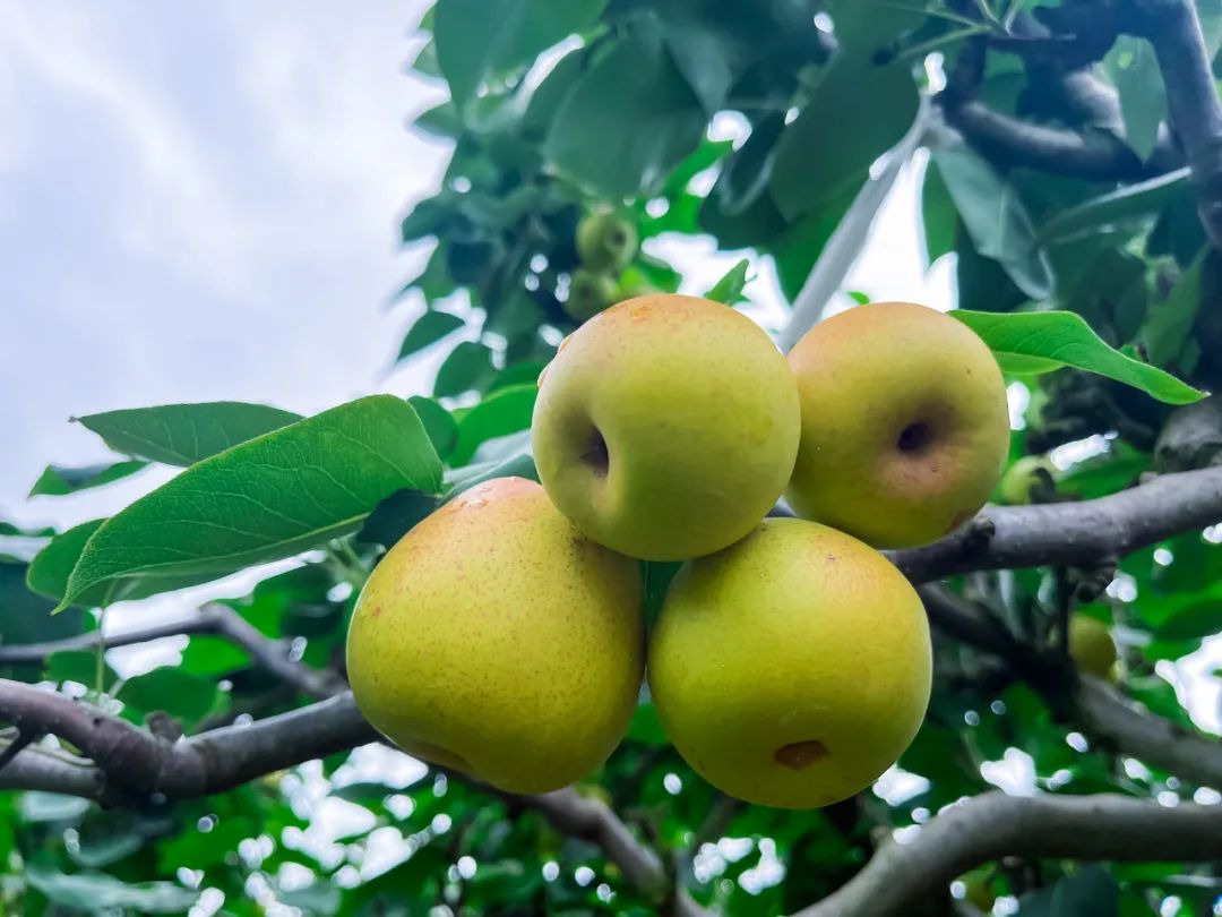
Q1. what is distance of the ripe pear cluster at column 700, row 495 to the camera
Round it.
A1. approx. 0.32 metres

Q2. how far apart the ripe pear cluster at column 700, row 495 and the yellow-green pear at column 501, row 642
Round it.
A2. approx. 0.06 metres

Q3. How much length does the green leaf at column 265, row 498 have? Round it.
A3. approx. 0.10 metres

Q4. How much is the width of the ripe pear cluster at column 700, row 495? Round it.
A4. approx. 0.16 metres

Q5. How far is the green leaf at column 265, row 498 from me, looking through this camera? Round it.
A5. approx. 0.35 metres

